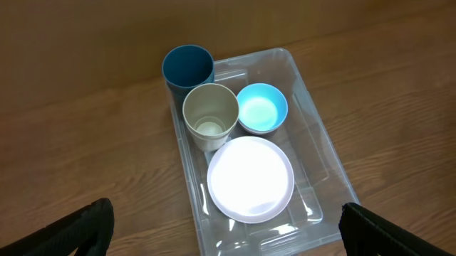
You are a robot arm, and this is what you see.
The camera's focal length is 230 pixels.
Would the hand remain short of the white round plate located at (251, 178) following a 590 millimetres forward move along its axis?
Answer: no
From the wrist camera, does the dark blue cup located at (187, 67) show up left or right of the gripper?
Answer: left
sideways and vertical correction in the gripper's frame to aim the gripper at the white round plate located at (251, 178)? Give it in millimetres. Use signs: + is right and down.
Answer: 49, 250
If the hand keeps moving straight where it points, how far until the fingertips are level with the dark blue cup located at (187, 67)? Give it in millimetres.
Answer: 383
